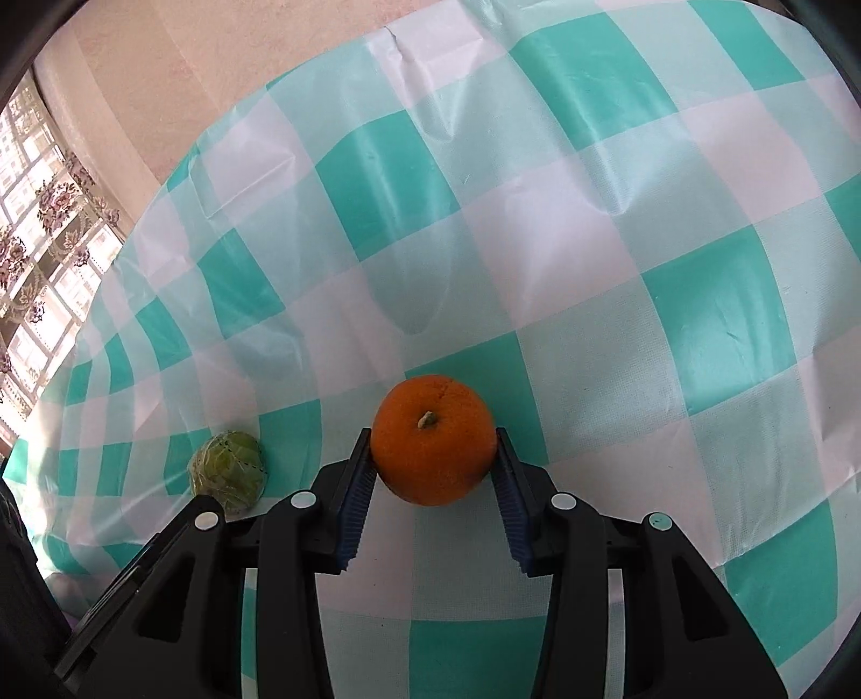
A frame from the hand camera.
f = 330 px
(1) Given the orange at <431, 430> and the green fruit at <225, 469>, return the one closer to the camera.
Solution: The orange
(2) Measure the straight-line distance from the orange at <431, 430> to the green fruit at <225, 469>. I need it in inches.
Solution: Approx. 5.3in
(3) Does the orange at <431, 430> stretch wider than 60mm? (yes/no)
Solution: No
